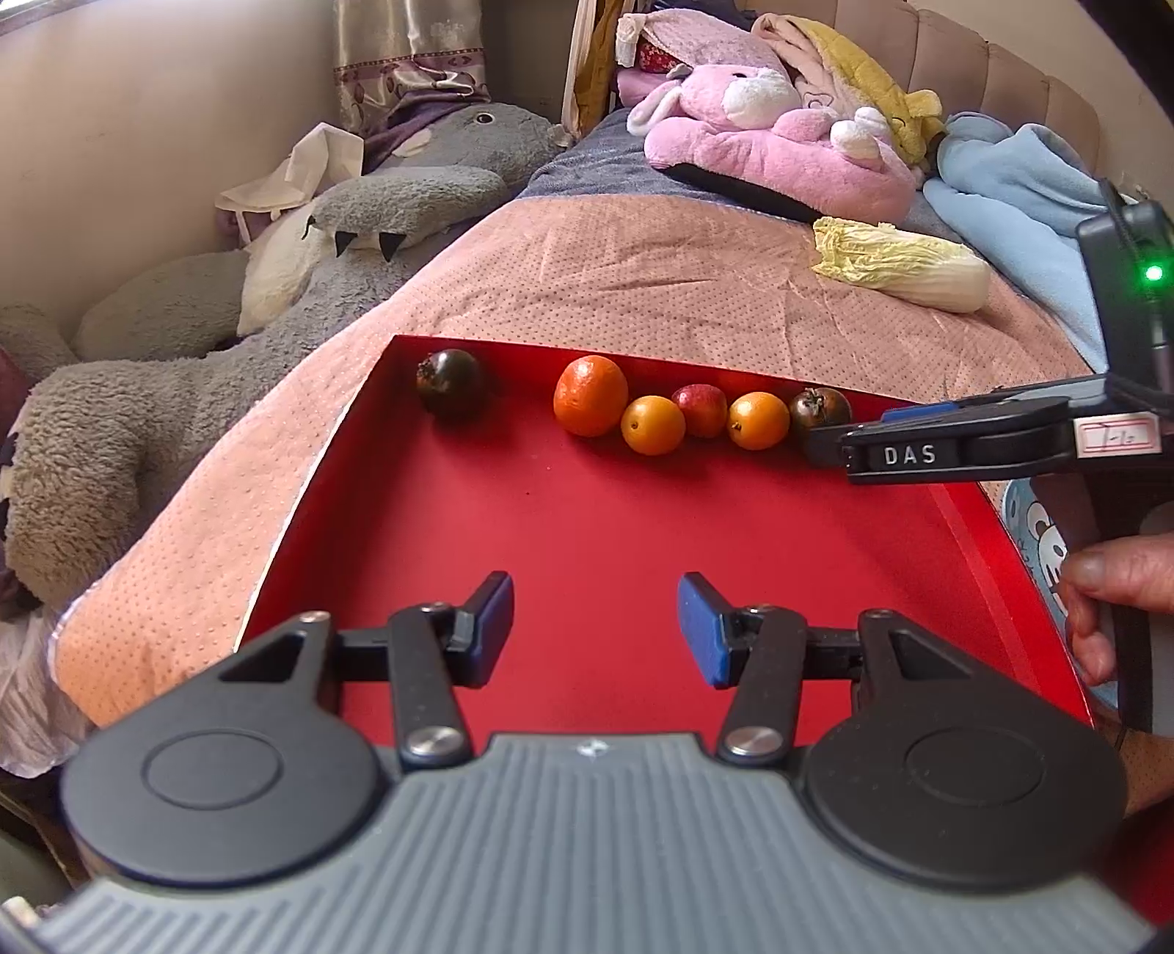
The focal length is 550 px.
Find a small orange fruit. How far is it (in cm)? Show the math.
Position in the image: (654, 422)
Edges: (621, 425), (685, 425)
Size in pixels = 685 - 621 = 64 px
Physical size ≈ 3.3 cm
Distance = focal length * physical size / size in pixels = 550 * 3.3 / 64 = 28.4 cm
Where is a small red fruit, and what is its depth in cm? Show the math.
Position in the image: (703, 402)
Edges: (692, 384), (716, 436)
Size in pixels = sqrt((716 - 692)^2 + (436 - 384)^2) = 57 px
Physical size ≈ 3.0 cm
Distance = focal length * physical size / size in pixels = 550 * 3.0 / 57 = 28.9 cm
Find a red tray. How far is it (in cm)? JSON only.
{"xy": [409, 508], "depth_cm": 23.5}
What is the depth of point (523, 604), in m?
0.21
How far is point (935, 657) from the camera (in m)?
0.08
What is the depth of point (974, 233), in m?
0.72
